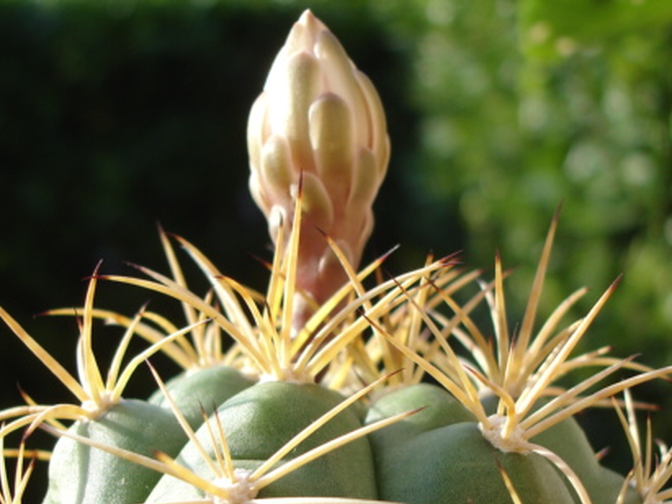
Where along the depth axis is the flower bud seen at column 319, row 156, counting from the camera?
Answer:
207 millimetres.
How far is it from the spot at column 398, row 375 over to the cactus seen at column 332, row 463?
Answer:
35 millimetres.
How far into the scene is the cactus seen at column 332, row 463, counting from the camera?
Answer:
180 millimetres.
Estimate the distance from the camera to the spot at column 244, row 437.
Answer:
180 millimetres.
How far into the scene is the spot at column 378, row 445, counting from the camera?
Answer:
191 millimetres.
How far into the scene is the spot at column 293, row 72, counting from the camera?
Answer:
206 millimetres.
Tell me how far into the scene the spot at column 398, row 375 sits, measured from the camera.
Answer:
213 millimetres.
